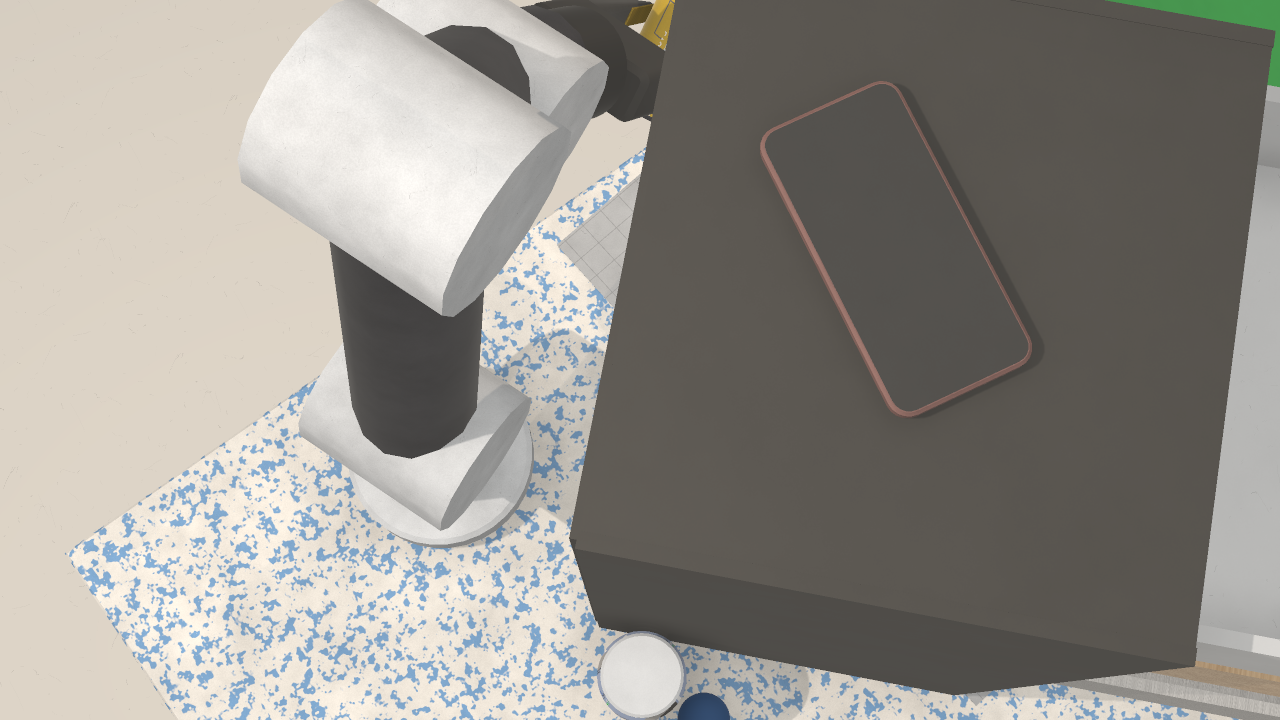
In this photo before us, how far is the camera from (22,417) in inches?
91.66

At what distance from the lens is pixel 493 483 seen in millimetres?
1411

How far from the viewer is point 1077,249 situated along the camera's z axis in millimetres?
847

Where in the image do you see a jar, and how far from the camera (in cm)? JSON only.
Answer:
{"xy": [641, 676], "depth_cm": 126.6}

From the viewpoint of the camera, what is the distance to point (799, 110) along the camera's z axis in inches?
33.86

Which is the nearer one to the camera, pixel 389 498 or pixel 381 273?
pixel 381 273

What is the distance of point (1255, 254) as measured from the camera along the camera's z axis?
970mm

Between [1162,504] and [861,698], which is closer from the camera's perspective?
[1162,504]

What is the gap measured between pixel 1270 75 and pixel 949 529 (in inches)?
40.61

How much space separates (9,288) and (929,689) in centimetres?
145.5

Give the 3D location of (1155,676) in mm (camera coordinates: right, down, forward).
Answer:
(362, 222, 1286)

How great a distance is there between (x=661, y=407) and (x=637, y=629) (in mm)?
549

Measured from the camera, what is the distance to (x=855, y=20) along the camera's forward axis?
34.22 inches

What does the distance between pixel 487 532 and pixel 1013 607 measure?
0.668 meters

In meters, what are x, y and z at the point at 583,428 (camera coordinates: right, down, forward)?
(-0.045, 0.054, 1.456)

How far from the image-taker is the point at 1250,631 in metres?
0.930

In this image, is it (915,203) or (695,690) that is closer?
(915,203)

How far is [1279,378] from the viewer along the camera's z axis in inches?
37.66
